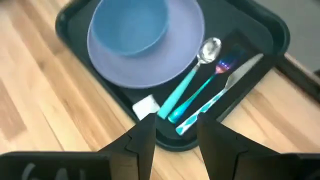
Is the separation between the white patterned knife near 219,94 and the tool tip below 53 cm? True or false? True.
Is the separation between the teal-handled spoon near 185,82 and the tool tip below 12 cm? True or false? False.
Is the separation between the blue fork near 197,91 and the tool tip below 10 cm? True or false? False.
